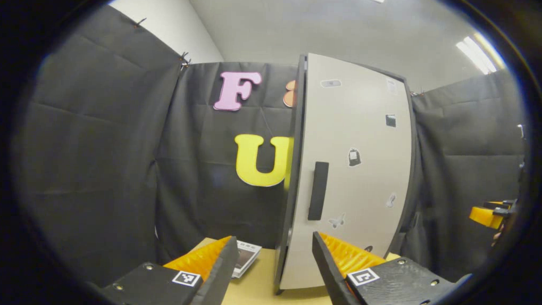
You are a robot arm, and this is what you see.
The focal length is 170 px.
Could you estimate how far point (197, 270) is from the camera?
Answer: 6.9 cm
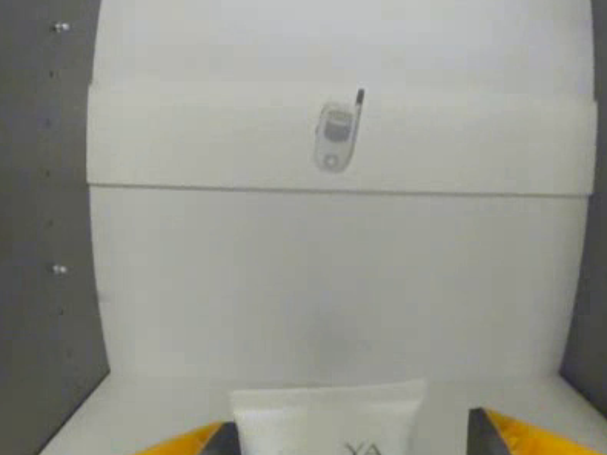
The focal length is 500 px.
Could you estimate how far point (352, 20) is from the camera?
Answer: 31.4 cm
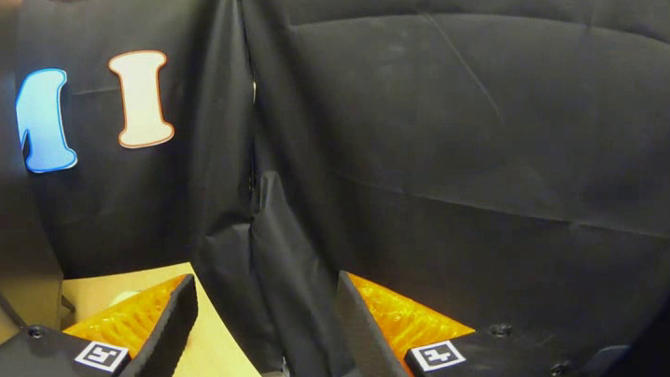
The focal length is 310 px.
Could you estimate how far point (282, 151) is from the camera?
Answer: 71.6 cm
